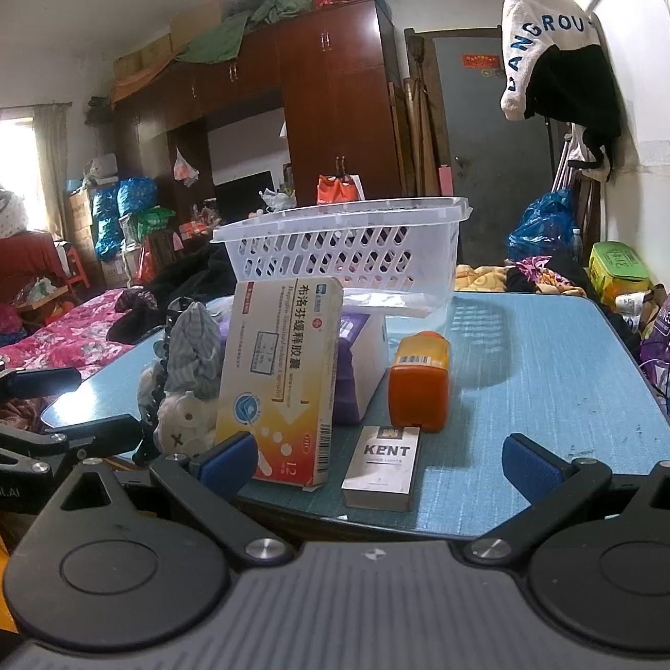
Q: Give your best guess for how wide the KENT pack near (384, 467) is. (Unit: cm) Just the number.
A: 3.6
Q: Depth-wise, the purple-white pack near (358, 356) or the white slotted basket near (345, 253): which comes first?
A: purple-white pack
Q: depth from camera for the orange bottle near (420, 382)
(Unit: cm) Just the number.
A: 22.8
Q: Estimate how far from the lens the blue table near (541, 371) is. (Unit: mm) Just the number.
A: 298
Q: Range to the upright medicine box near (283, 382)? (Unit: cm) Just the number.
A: 20.9
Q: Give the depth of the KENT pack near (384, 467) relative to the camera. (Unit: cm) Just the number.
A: 19.8
